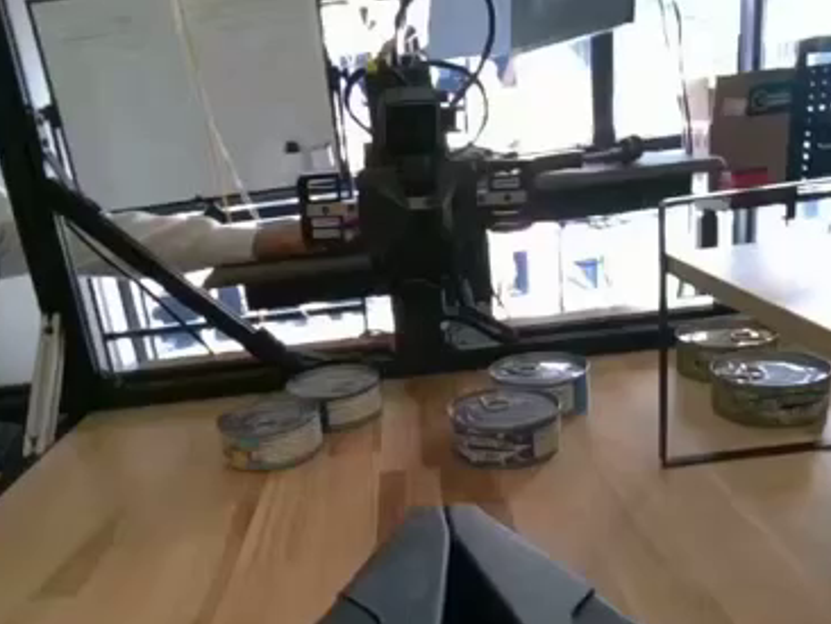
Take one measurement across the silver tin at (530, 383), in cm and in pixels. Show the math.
Real size: about 7.2 cm
Edge pixels: (498, 383), (586, 383)
Size in pixels = 586 - 498 = 88 px
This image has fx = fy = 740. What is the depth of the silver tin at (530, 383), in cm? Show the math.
Distance = focal length * real size / size in pixels = 740 * 7.2 / 88 = 60.5 cm
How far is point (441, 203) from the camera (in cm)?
53.9
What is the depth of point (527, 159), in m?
0.572
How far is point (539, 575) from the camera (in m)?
0.080
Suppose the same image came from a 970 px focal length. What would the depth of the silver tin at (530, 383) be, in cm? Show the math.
Distance = focal length * real size / size in pixels = 970 * 7.2 / 88 = 79.4 cm
